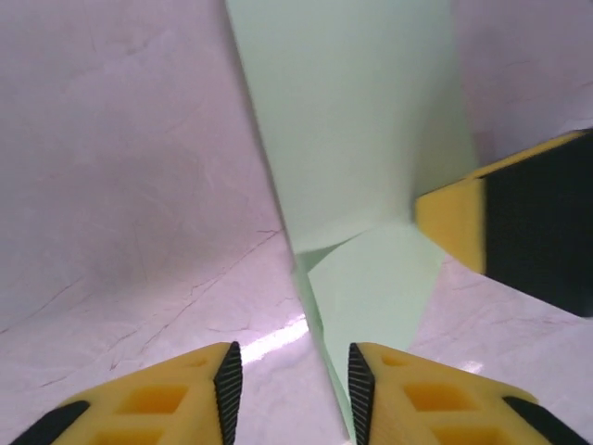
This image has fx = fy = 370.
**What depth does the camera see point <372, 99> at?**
Roughly 0.151 meters

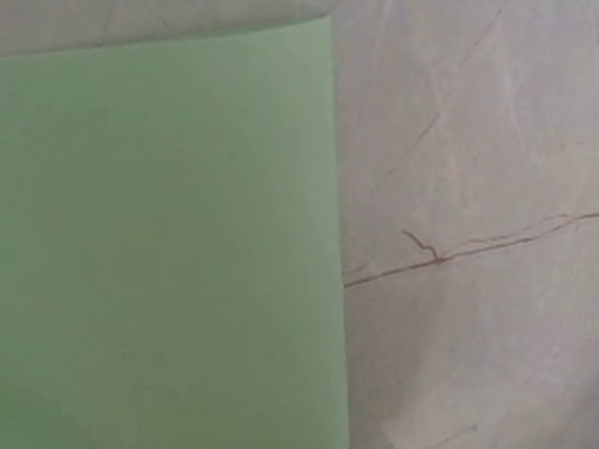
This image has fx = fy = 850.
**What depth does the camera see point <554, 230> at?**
Roughly 0.120 meters

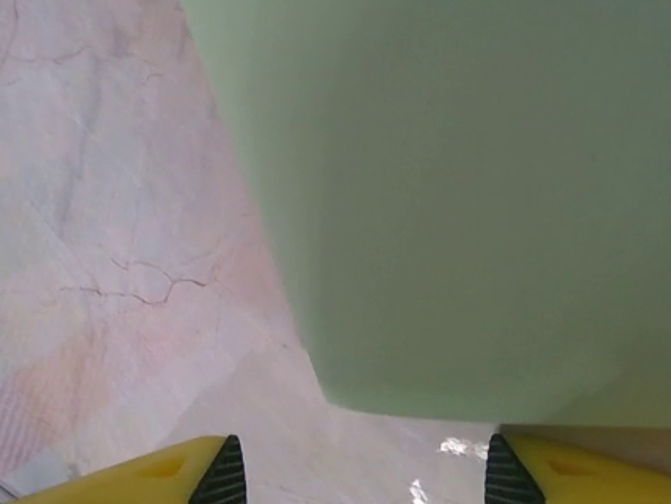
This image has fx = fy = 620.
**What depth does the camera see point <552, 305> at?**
Roughly 0.075 meters

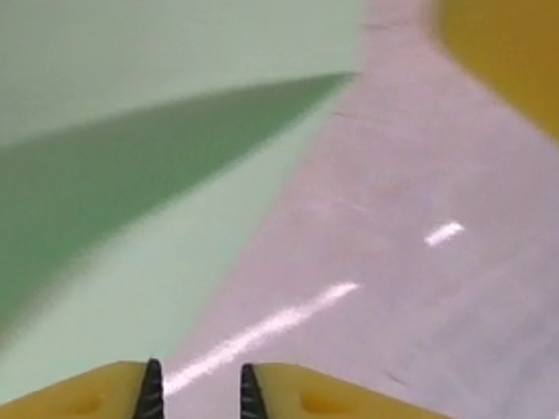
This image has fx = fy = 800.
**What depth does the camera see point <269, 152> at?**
Roughly 0.153 meters

